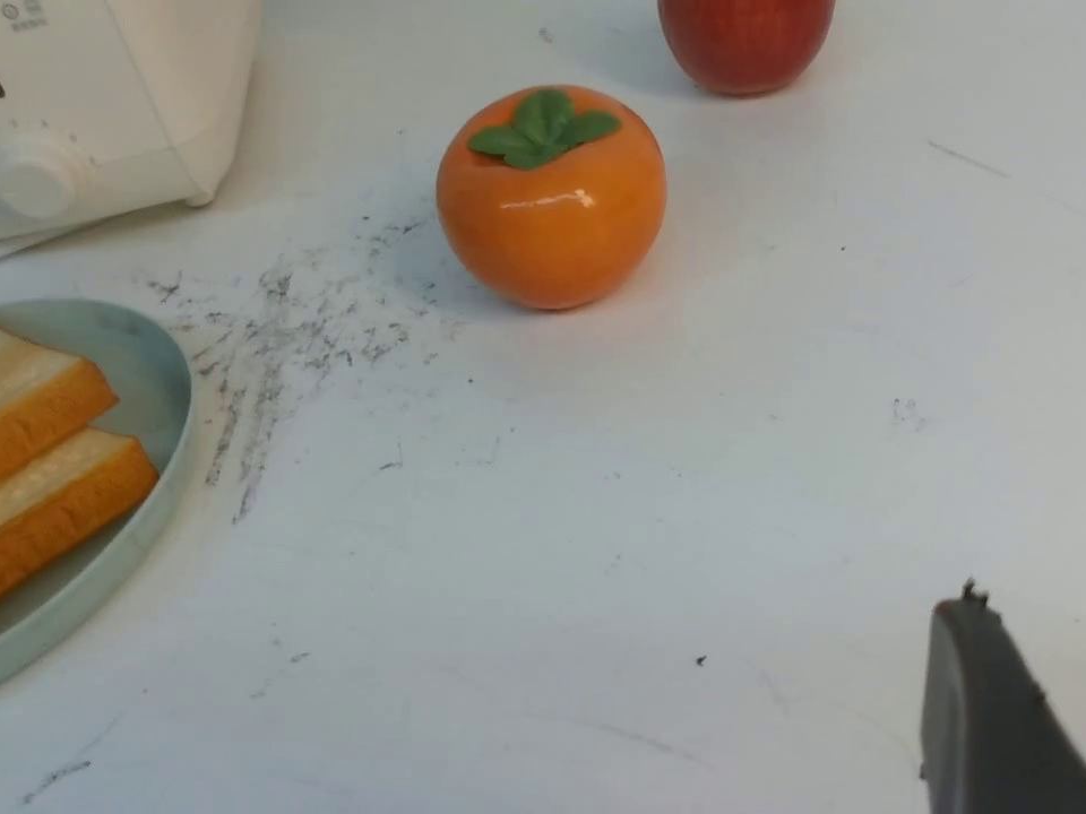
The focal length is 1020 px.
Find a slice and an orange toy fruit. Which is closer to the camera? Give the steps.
Slice: pixel (37, 512), depth ≈ 28.5 cm
Orange toy fruit: pixel (551, 171), depth ≈ 34.5 cm
Compare the depths: 28.5 < 34.5
Closer: slice
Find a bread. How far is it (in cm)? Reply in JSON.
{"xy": [2, 393], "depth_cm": 25.4}
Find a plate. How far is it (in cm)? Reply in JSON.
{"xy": [88, 329], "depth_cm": 38.9}
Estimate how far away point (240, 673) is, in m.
0.280
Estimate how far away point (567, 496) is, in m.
0.312
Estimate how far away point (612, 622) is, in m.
0.276
